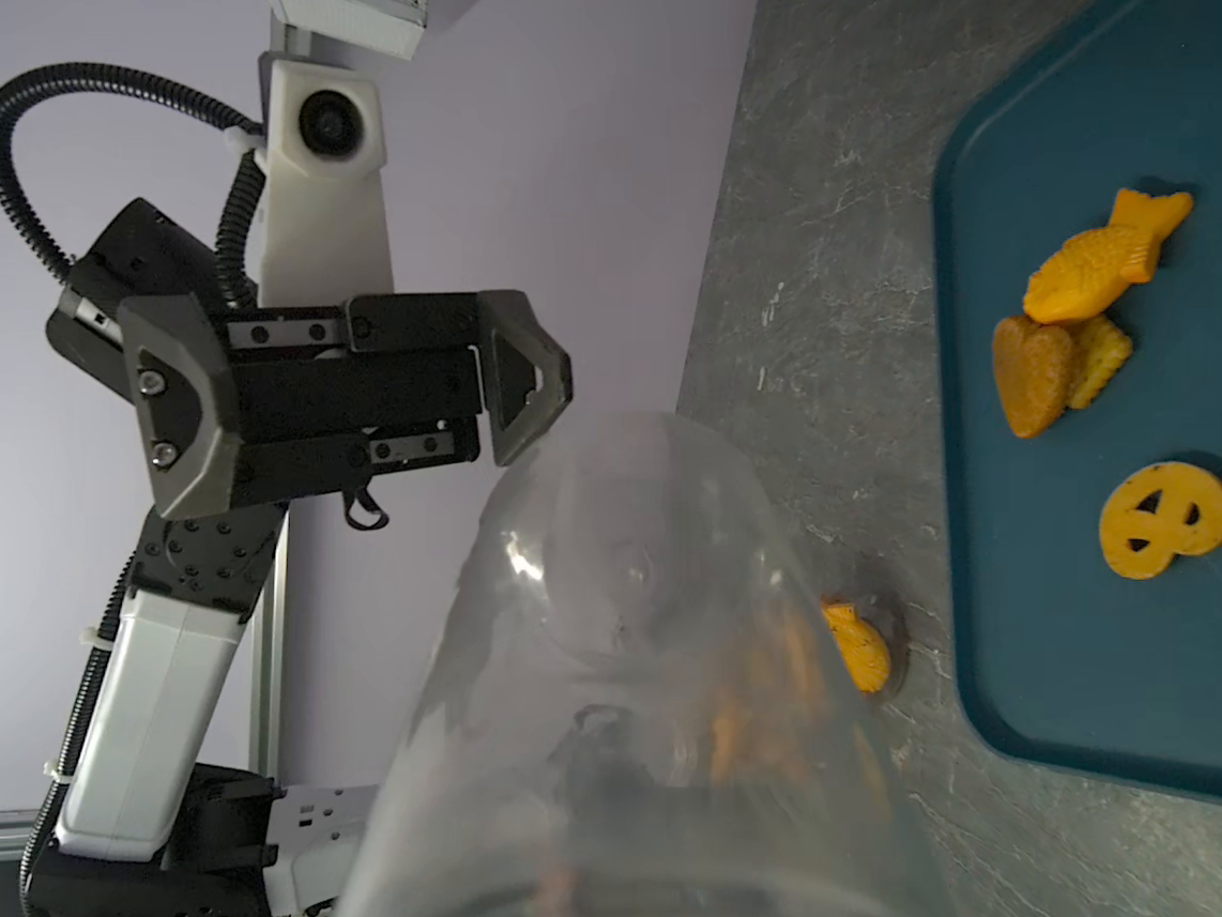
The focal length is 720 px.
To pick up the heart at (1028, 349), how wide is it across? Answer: 3.6 cm
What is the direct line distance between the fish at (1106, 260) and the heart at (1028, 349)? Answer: 4.1 cm
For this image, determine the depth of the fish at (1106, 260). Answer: 28.9 cm
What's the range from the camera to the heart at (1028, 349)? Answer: 31.2 cm
